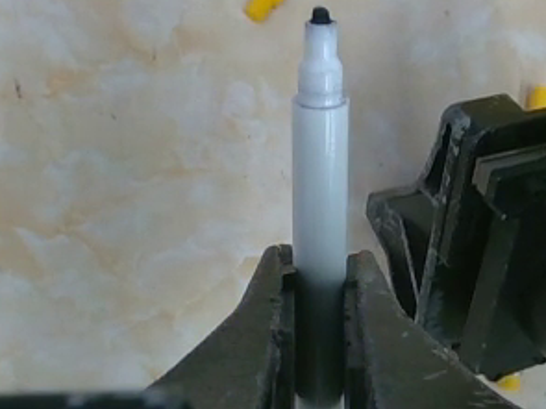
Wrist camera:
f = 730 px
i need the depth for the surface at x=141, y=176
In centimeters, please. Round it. 30 centimeters.
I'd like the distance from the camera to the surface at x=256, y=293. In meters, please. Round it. 0.12 meters.
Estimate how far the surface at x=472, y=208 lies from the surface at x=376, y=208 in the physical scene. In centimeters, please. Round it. 9 centimeters.
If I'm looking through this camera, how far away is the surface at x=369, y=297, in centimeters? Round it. 11 centimeters.
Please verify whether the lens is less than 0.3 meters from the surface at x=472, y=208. Yes.
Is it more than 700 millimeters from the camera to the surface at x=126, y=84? No.
